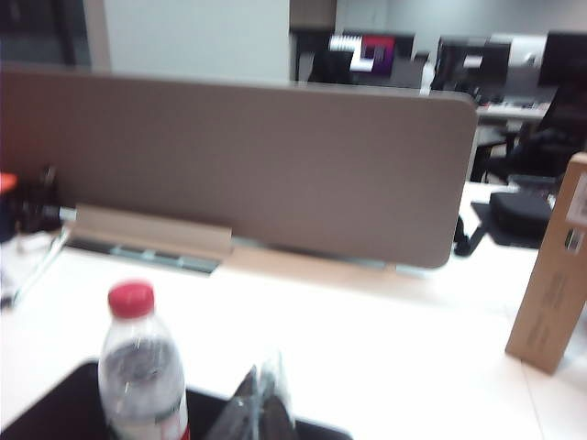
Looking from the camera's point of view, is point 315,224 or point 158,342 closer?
point 158,342

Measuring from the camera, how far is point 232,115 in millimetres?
757

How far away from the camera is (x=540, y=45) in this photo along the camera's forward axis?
3.500 metres

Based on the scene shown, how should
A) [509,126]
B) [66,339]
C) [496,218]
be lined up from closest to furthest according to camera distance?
[66,339], [496,218], [509,126]

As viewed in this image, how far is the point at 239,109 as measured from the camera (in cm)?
74.9

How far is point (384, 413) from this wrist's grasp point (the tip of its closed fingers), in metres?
0.460

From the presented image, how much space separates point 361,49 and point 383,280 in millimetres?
3624

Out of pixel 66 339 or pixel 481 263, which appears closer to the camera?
pixel 66 339

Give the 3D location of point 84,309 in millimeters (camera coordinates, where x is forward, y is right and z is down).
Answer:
(664, -339, 144)

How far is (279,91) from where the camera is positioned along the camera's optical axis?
2.348ft

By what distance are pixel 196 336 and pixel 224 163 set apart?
341mm

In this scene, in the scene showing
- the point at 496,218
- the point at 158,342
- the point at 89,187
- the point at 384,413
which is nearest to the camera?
the point at 158,342

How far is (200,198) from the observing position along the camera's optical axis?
2.811 ft

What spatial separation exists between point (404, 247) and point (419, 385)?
0.292m

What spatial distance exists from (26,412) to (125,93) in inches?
22.08

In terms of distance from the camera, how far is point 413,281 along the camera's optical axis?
79.0cm

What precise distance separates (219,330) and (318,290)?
7.85 inches

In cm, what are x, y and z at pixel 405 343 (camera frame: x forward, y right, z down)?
(62.0, 15.9, 18.5)

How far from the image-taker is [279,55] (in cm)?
230.6

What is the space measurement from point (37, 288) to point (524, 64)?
398.3 cm

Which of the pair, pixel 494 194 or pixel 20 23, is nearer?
pixel 494 194

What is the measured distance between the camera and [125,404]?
32.1 centimetres

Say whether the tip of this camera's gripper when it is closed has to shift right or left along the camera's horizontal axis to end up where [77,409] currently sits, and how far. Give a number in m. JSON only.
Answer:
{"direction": "left", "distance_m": 0.244}

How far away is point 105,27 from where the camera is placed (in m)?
2.241

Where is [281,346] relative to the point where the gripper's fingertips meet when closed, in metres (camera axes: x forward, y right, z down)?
(0.505, -0.016, 0.148)

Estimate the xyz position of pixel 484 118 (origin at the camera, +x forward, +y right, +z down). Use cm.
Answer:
(350.8, 155.6, -83.7)

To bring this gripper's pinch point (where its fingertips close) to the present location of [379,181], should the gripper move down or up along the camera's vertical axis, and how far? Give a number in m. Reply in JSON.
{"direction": "up", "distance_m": 0.104}
